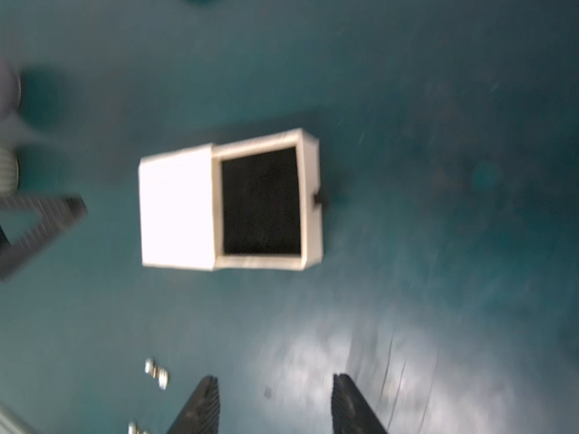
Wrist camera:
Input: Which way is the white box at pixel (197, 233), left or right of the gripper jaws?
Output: left
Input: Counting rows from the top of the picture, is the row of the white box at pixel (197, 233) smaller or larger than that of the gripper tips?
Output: smaller
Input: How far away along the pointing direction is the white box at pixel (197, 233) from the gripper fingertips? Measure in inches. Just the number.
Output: 5
